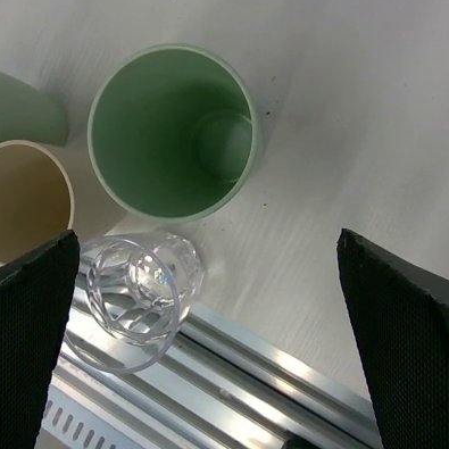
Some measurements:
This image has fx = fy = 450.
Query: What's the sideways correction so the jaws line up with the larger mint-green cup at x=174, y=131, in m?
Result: left: 0.023 m
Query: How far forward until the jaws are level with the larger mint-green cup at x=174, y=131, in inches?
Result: ~5.7 in
